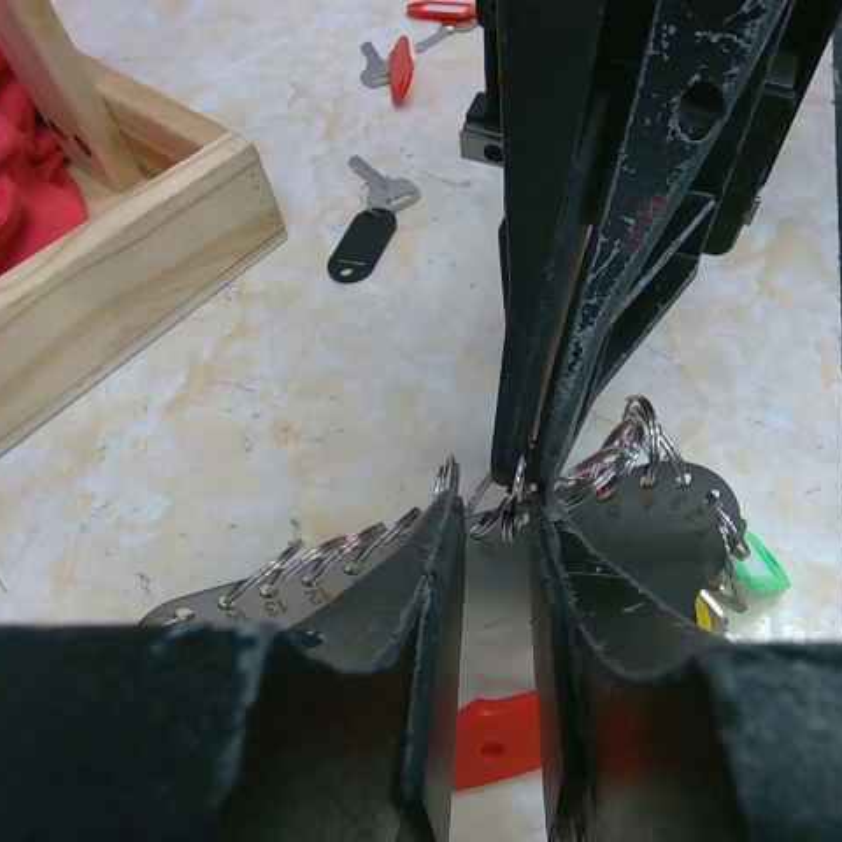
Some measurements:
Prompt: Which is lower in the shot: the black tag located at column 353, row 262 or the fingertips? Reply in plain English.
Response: In the shot, the fingertips appear lower than the black tag located at column 353, row 262.

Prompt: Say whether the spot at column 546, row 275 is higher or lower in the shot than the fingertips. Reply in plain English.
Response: In the shot, the spot at column 546, row 275 appears higher than the fingertips.

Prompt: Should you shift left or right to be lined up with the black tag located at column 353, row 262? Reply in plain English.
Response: Relative to the gripper, the black tag located at column 353, row 262 is on the left.

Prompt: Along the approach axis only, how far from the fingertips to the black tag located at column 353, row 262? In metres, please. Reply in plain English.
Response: Along where the gripper points, the separation between its tips and the black tag located at column 353, row 262 is 0.178 metres.

